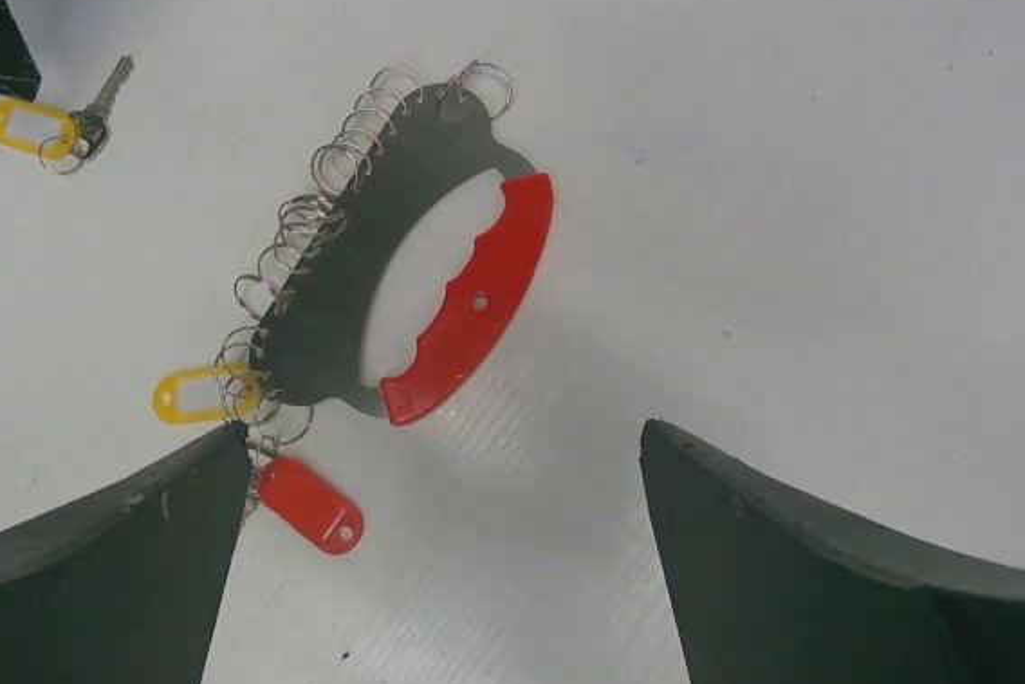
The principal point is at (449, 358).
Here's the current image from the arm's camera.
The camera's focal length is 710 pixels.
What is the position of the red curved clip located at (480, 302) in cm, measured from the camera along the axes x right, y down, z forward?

(1.3, -2.2, 28.6)

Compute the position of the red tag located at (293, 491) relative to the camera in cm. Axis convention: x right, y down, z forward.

(-6.3, 5.4, 28.3)

